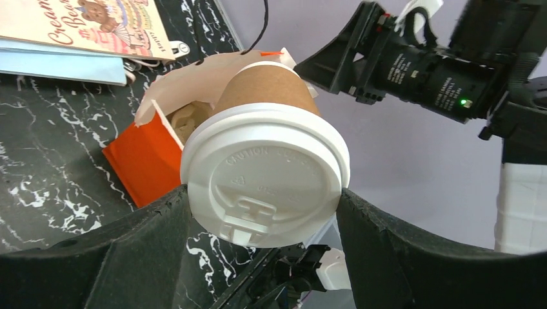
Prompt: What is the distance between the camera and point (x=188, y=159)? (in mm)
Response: Roughly 128 millimetres.

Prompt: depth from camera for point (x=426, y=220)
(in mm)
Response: 697 millimetres or so.

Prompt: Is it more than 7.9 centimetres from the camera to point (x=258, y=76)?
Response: yes

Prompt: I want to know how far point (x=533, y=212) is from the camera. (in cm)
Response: About 28.0 centimetres from the camera.

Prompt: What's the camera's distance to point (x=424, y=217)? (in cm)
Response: It's 69.7 centimetres away.

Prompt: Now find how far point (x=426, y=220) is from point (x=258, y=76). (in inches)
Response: Estimated: 27.3 inches.

